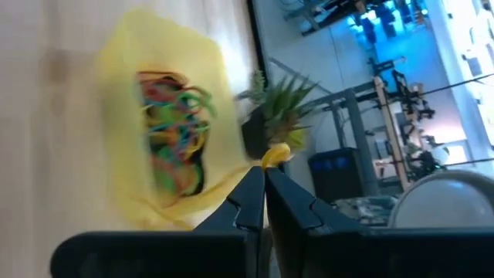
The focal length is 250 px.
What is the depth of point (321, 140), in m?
3.117
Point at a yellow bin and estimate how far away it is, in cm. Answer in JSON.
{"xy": [151, 45], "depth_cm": 26.9}
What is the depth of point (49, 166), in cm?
19.5
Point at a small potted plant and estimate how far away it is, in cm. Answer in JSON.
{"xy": [272, 127], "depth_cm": 35.7}
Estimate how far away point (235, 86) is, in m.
0.430
